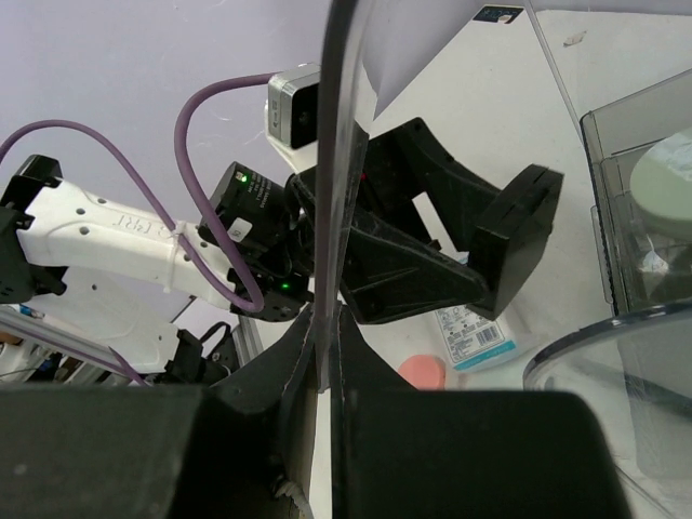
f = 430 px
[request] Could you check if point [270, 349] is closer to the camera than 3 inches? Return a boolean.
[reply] false
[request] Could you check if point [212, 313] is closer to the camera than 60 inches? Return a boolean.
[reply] true
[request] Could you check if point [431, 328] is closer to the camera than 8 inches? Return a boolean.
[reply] false
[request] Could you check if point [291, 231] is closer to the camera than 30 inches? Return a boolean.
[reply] true
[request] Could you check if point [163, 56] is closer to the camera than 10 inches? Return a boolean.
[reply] false
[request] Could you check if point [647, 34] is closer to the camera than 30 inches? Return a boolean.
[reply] true
